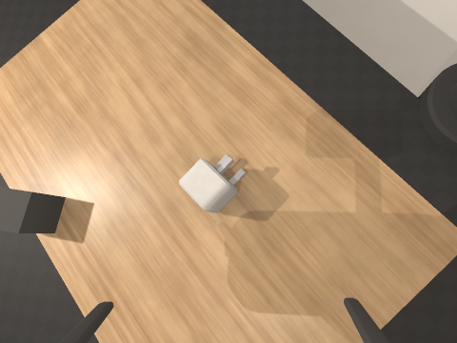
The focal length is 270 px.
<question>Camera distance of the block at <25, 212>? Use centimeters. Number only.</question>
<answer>28.7</answer>
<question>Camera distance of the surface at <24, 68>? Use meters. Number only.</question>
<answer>0.391</answer>
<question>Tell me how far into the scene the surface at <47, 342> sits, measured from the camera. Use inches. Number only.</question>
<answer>11.6</answer>
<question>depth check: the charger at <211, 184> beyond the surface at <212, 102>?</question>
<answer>No</answer>
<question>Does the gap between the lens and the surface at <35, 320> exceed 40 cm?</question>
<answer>No</answer>
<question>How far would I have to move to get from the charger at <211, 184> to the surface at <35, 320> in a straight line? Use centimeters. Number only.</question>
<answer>24.1</answer>
